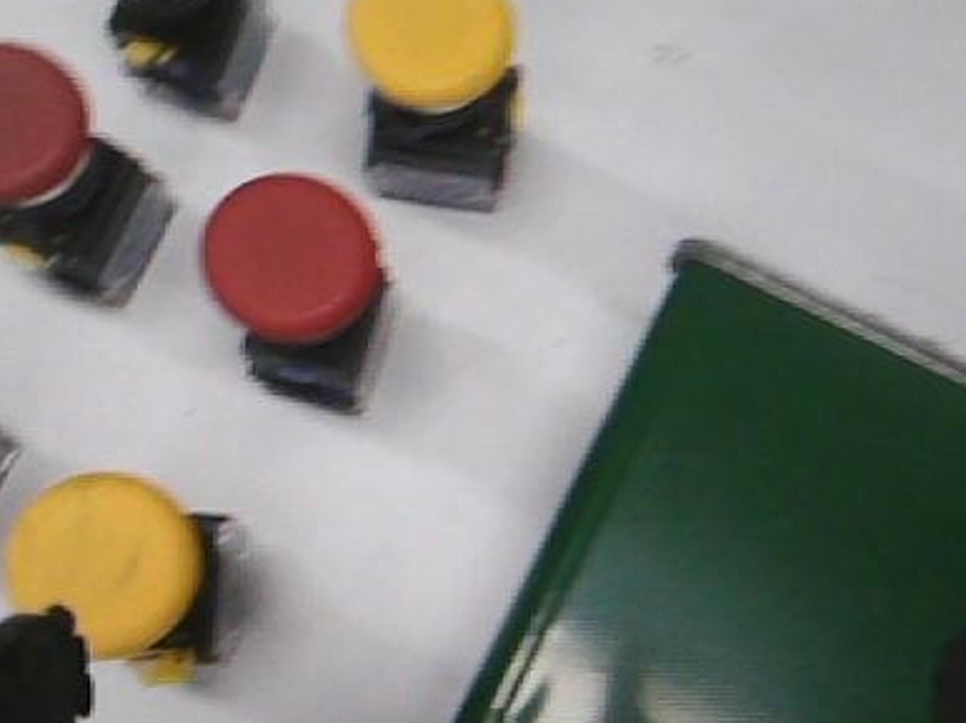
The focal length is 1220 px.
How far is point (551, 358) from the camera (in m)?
0.33
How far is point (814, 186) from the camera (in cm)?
34.7
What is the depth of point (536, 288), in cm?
33.7
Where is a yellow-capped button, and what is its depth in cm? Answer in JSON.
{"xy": [103, 544], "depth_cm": 24.6}
